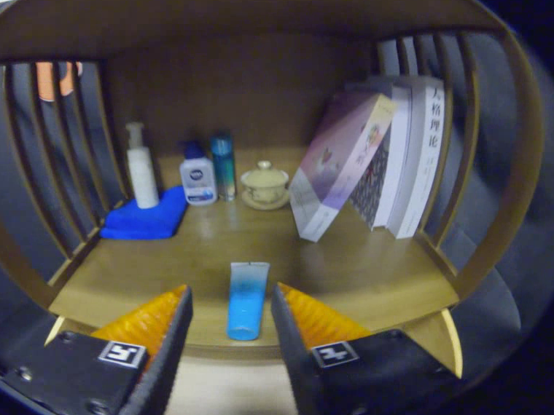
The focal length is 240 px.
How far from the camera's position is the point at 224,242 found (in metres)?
0.33

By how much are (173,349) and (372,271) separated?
258mm

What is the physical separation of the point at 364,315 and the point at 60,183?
1.398ft

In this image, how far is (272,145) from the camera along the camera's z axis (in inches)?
16.62

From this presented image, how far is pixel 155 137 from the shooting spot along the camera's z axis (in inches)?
14.83

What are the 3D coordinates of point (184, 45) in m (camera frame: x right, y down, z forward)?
(-0.143, -0.321, 0.284)

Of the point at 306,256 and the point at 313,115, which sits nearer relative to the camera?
the point at 306,256

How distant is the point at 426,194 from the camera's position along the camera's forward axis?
0.936 ft

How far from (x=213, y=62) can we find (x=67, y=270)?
1.476 ft

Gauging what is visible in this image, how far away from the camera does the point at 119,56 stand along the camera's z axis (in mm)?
262

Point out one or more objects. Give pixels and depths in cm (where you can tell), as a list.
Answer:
- saucer [263, 206]: 40.1 cm
- pale wooden cabinet panel [223, 396]
- blue tube [247, 298]: 21.2 cm
- slim teal bottle [223, 164]: 40.5 cm
- folded blue cloth [146, 220]: 33.0 cm
- small white bottle [197, 183]: 39.7 cm

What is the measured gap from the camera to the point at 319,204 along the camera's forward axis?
0.31 metres

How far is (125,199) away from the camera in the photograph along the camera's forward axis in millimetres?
405

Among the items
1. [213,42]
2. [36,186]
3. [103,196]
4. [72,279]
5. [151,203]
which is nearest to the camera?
[36,186]

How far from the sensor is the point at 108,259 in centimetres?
27.3

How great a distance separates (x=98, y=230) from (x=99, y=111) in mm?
253

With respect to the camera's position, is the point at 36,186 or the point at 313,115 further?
the point at 313,115

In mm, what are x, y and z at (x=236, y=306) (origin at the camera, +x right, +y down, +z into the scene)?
(-35, 109, 202)
